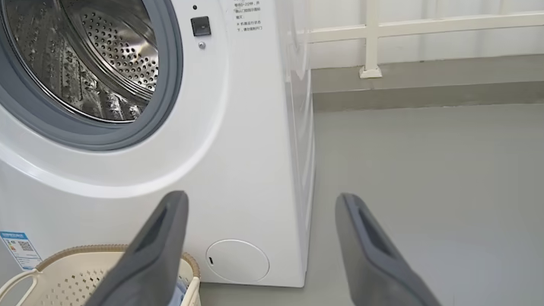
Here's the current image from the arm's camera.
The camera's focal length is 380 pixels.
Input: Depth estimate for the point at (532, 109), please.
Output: Around 110.9cm.
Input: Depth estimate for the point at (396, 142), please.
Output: Around 103.4cm.
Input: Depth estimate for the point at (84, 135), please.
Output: Around 54.3cm.
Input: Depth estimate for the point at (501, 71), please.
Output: Around 117.6cm.
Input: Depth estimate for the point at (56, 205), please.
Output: Around 59.8cm.
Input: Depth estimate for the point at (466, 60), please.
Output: Around 128.7cm.
